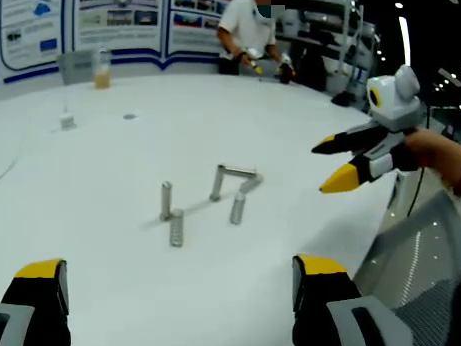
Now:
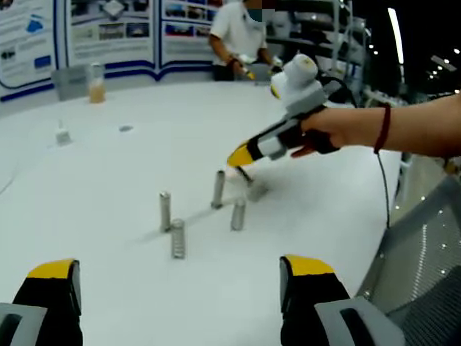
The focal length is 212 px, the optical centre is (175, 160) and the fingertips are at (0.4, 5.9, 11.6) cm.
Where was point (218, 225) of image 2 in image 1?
[216, 217]
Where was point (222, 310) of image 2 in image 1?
[217, 299]
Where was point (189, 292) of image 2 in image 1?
[185, 280]
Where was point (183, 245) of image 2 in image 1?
[181, 234]
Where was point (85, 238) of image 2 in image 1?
[85, 224]
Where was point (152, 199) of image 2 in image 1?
[153, 188]
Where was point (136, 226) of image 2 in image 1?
[136, 214]
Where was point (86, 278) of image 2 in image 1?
[83, 264]
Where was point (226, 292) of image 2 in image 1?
[221, 282]
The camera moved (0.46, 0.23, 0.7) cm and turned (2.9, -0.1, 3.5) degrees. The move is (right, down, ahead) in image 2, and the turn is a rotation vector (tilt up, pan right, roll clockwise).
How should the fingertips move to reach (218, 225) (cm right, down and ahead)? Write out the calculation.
Same point in image 1: (216, 217)
Lens distortion: small
With the camera's turn undone = (216, 217) rotated by (-2.9, 0.1, -3.5) degrees = (221, 226)
Parallax in x = 221 - 218 = 3 px, too small to triangulate
Estimated depth ~ 26.8 cm
Right of the camera ~ 5.7 cm
Down from the camera ~ 8.6 cm
From the fingertips = (right, down, depth) - fingertips = (5.7, 8.6, 26.8) - (0.4, 5.9, 11.6) = (5.3, 2.7, 15.2) cm
If I closed now, would that point be between the fingertips? no
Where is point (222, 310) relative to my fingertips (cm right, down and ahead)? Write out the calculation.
Same point in image 1: (217, 299)
Lens distortion: too large to triangulate
Estimated depth ~ 16.4 cm
Right of the camera ~ 4.5 cm
Down from the camera ~ 14.5 cm
From the fingertips = (right, down, depth) - fingertips = (4.5, 14.5, 16.4) - (0.4, 5.9, 11.6) = (4.1, 8.6, 4.8) cm
If I closed now, would that point be between the fingertips? no
